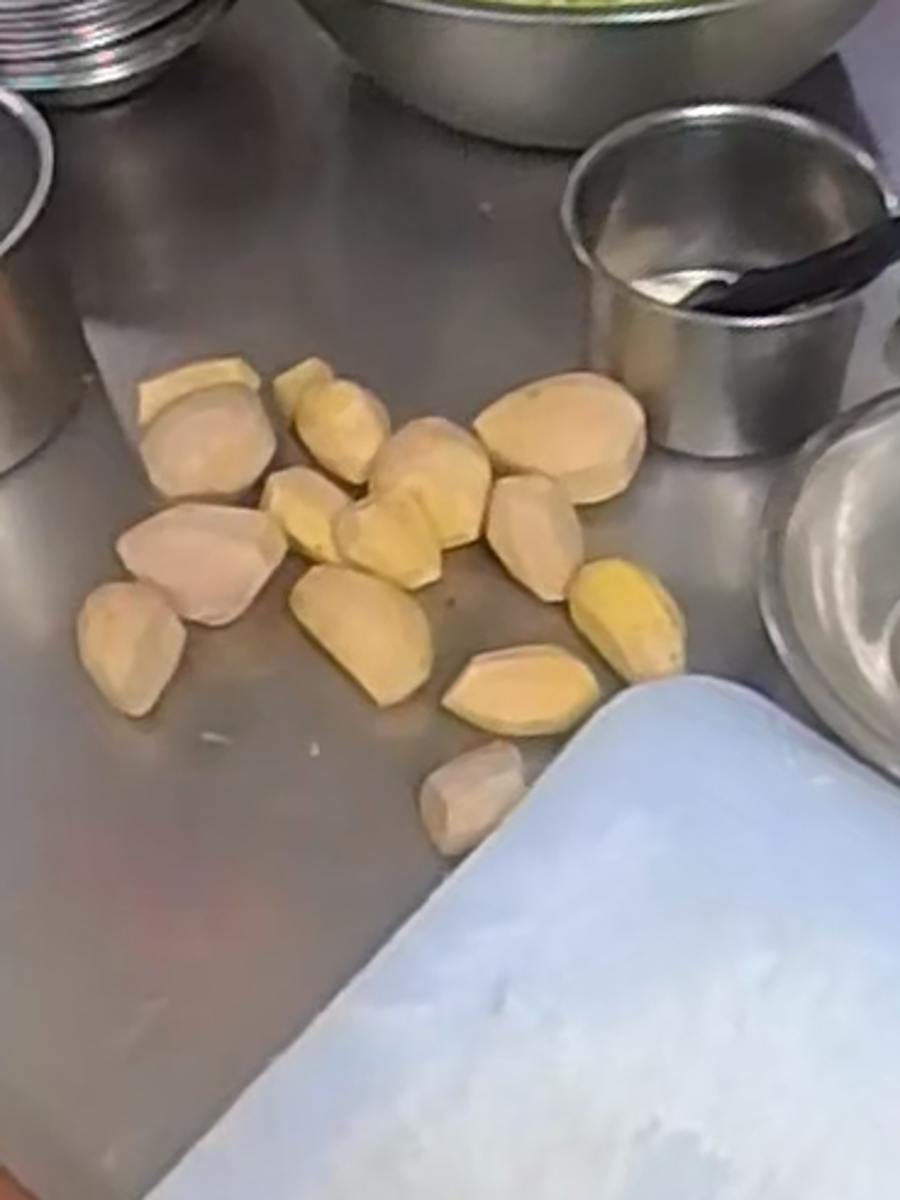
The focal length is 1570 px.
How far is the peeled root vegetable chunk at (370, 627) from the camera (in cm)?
55.1
